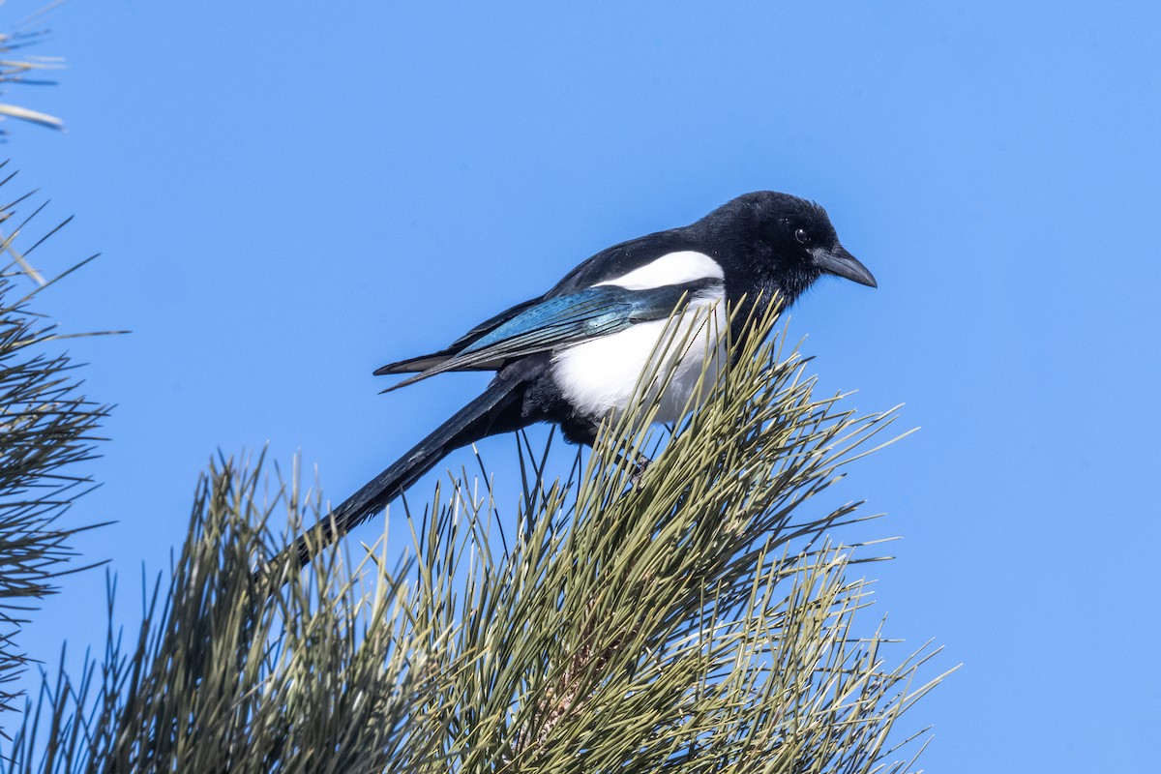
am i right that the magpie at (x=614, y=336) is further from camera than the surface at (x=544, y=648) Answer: Yes.
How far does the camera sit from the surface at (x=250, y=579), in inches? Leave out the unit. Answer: 23.1
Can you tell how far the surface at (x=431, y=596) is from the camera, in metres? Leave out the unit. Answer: 0.689
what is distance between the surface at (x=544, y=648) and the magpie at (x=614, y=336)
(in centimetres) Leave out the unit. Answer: 40.8
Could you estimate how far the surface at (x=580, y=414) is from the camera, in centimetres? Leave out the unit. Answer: 104.4
